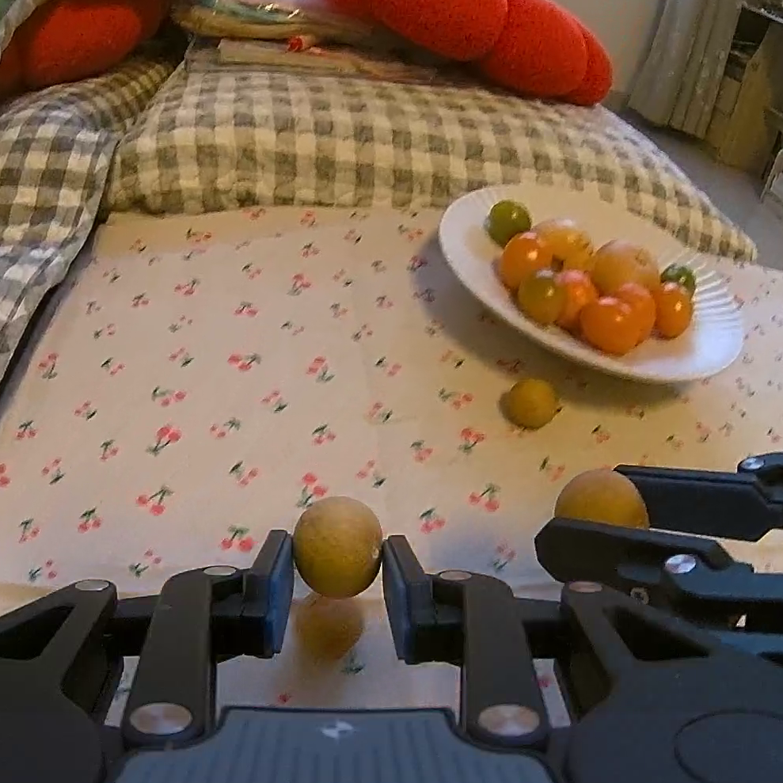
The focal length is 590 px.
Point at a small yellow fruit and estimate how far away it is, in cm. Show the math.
Location: (530, 403)
Edge pixels: (513, 384), (548, 423)
Apparent size = √((548 − 513)² + (423 − 384)²) = 52 px
Real size ≈ 2.8 cm
Distance = focal length × real size ÷ apparent size = 590 × 2.8 ÷ 52 = 31.8 cm
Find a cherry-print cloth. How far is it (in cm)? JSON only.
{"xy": [212, 362], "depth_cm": 31.9}
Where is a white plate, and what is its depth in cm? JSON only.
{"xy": [703, 354], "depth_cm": 30.9}
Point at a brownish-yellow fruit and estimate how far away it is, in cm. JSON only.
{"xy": [336, 556], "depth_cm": 14.5}
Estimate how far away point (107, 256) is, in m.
0.376
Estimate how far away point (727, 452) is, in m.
0.303
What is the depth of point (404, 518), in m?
0.260
